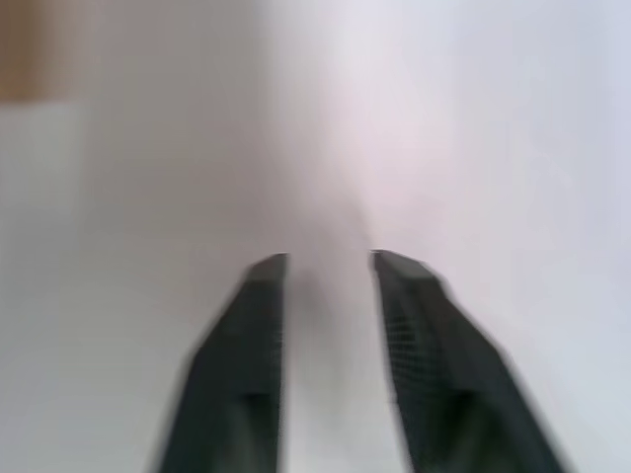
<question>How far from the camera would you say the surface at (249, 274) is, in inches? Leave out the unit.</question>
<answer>3.2</answer>
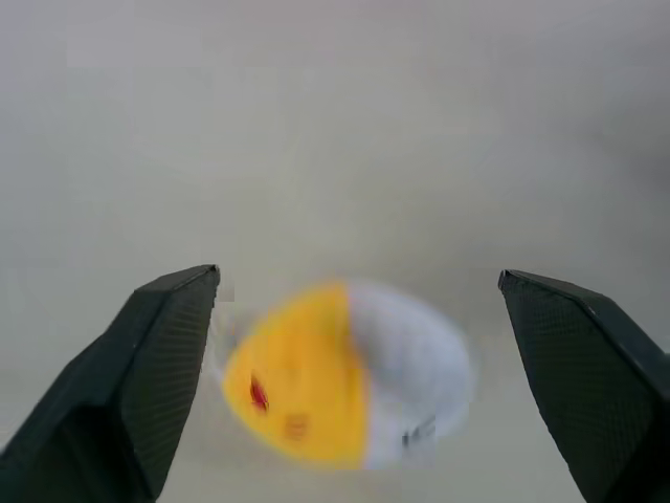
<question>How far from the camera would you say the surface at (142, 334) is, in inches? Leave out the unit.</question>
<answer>2.5</answer>
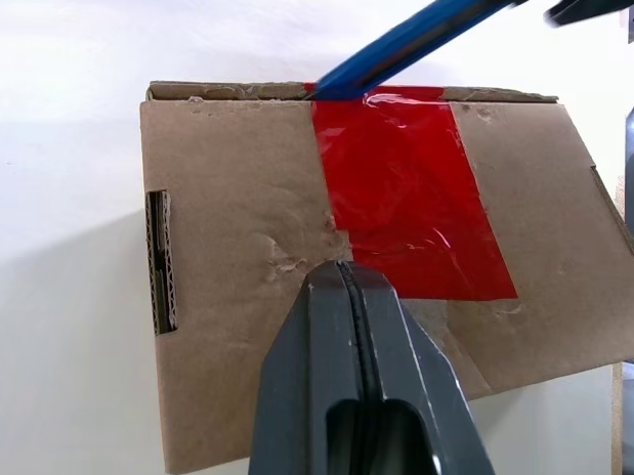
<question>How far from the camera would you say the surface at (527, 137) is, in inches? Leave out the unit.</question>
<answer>6.0</answer>
